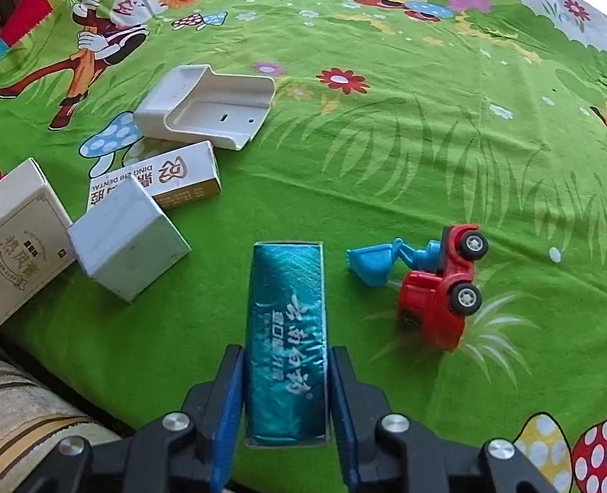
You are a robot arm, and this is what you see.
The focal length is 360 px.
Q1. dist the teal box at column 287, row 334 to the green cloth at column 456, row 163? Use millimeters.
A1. 164 mm

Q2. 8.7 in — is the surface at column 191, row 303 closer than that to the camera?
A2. yes

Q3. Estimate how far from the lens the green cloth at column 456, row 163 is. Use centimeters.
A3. 20.7 cm

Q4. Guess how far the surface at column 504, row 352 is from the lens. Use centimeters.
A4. 15.4 cm

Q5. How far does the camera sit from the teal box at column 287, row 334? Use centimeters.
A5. 10.7 cm

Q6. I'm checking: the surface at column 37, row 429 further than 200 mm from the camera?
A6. no

